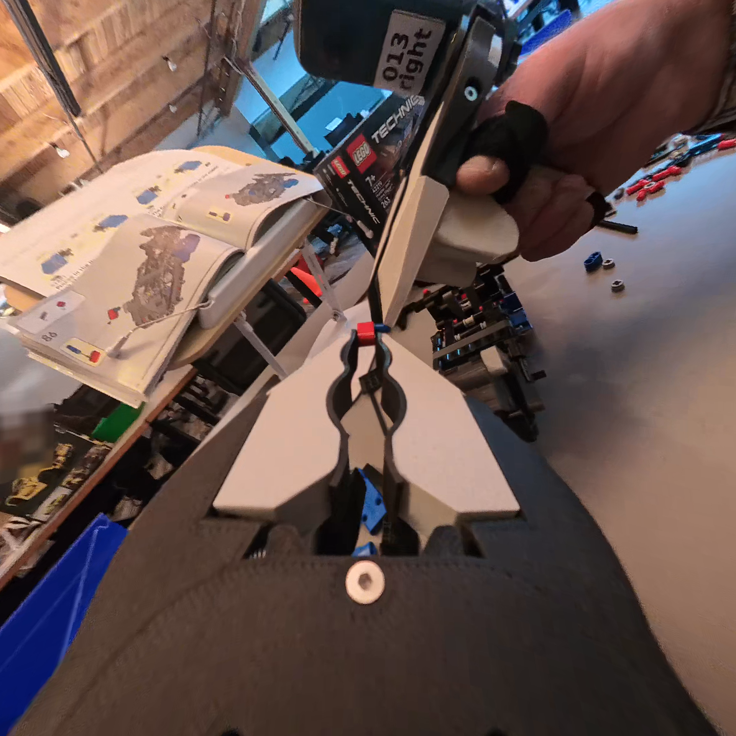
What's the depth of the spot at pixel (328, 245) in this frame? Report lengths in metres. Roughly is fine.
4.37 m
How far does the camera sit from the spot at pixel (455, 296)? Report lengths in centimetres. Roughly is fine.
26 cm
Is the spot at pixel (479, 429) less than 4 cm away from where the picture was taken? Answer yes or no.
no
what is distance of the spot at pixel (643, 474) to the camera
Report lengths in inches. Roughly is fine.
6 in
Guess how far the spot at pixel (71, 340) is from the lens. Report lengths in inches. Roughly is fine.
11 in
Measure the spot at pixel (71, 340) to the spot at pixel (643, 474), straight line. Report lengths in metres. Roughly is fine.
0.43 m
